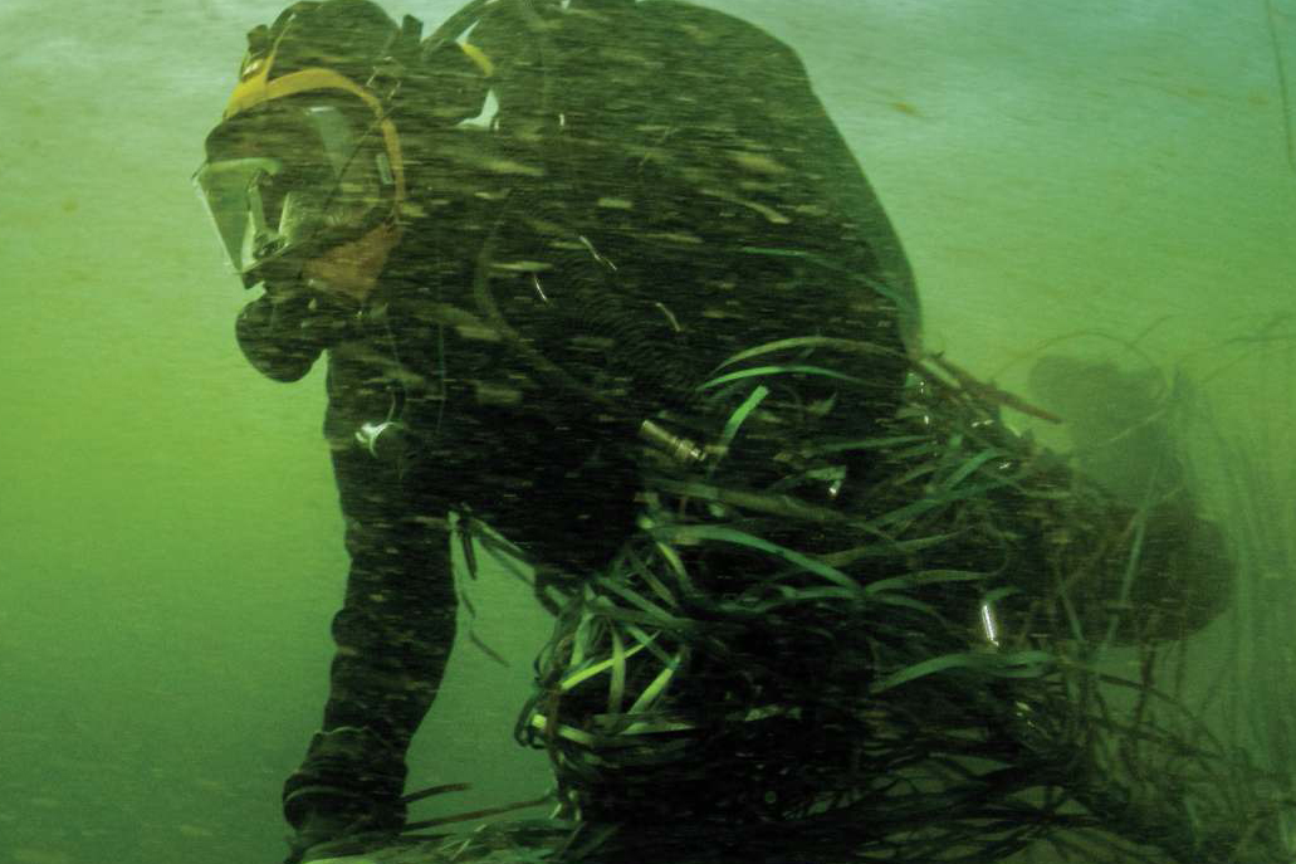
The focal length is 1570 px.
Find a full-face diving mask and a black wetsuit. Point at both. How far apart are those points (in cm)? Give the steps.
Full-face diving mask: at (298, 171), depth ≈ 151.8 cm
Black wetsuit: at (563, 335), depth ≈ 150.4 cm
Offset in the image plane ≈ 30.3 cm
Depth offset = 151.8 − 150.4 = 1.4 cm
Distance = √(offset in the image plane² + depth offset²) = √(30.3² + 1.4²) = 30.3 cm
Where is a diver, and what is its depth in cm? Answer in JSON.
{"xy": [585, 399], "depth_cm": 150.8}
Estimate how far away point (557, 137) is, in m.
1.504
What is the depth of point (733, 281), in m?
1.495
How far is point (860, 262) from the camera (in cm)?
155.3
